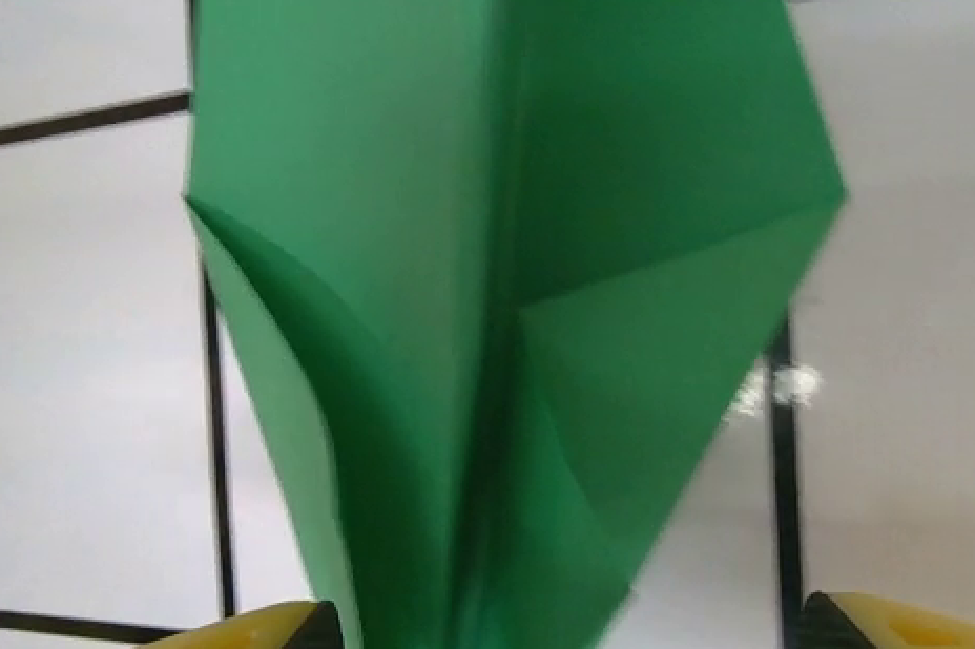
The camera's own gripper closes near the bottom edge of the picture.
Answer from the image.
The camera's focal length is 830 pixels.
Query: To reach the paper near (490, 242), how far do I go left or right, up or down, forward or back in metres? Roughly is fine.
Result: left 0.01, up 0.03, forward 0.05
